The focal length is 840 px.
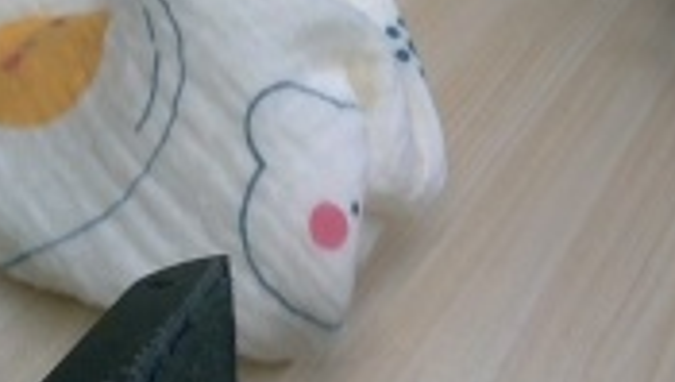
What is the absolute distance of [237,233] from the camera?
157 millimetres

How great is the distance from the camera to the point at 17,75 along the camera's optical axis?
170mm

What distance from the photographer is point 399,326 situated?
200 mm

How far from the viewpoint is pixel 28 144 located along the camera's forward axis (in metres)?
0.165

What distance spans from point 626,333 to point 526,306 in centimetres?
3.4

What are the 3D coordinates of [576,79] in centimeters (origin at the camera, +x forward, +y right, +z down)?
(27.2, 7.9, -3.7)

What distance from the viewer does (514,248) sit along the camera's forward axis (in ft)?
0.740

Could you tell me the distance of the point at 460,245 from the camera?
0.220 m

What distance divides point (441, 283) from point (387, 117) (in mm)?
54

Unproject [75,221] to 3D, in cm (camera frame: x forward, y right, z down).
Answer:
(15.9, -4.7, 0.6)

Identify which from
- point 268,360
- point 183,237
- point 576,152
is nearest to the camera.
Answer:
point 183,237

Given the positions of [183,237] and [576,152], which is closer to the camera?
[183,237]

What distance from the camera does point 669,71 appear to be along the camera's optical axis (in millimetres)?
295

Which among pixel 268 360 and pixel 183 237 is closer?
pixel 183 237

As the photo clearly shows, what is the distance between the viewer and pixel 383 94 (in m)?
0.178

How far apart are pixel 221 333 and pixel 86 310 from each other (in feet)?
0.278

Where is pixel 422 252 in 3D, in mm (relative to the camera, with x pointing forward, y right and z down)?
(213, 22, 16)

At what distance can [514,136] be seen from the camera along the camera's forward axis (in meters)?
0.247

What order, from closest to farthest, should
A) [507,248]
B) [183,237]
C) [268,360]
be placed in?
[183,237], [268,360], [507,248]

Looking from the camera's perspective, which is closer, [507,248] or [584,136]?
[507,248]

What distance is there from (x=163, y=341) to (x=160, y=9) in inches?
3.69

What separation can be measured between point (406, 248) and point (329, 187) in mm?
58

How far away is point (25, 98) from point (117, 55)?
0.020 metres
